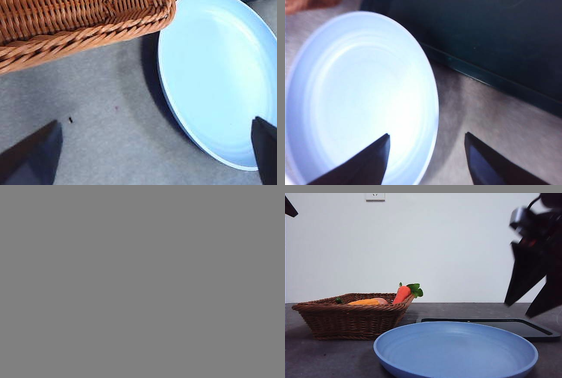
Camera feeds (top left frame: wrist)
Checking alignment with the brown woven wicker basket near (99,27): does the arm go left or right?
I'd say left.

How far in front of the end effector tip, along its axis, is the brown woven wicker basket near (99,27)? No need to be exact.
Roughly 14 centimetres ahead of the tips.

